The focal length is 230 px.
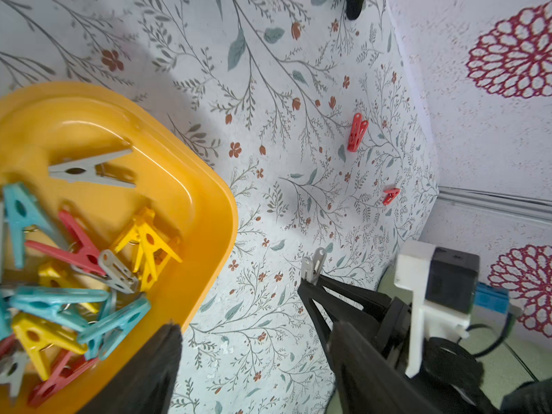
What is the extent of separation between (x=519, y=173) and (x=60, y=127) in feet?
2.895

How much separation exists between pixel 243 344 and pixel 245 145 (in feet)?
0.889

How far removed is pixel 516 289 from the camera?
25.50 inches

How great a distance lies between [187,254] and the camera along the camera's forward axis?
223mm

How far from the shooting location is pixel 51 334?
0.521 ft

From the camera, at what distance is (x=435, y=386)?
0.607ft

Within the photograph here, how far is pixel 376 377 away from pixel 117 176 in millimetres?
212

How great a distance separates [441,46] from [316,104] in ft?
0.966

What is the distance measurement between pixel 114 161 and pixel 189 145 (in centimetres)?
6.6

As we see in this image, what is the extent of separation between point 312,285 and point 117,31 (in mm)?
270

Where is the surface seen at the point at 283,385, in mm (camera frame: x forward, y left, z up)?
(448, -12, -321)

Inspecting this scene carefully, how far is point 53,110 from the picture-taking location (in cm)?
14.2

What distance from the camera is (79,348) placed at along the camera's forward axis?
179 mm

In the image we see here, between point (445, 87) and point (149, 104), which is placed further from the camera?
point (445, 87)

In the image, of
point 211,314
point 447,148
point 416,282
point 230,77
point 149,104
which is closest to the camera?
point 416,282

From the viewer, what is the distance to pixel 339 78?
1.134 feet

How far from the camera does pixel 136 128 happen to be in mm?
169

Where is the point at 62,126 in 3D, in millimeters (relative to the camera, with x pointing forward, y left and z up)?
(154, 152, 54)

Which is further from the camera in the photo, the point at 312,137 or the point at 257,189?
the point at 312,137

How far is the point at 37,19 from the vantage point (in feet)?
0.457

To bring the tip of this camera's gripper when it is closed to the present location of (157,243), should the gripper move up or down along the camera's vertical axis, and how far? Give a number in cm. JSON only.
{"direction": "up", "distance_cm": 2.0}

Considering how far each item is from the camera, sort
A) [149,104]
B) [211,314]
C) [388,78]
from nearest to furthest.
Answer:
[149,104] < [211,314] < [388,78]

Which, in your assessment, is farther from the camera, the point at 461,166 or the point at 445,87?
the point at 461,166

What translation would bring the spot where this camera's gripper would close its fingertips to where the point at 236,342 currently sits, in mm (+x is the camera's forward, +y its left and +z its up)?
(237, 53, -133)

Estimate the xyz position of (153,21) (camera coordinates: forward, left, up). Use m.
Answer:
(0.181, 0.100, 0.142)

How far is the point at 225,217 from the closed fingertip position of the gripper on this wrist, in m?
0.124

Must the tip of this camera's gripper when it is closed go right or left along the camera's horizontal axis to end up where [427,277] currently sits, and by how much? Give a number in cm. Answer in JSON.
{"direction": "right", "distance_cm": 10.8}
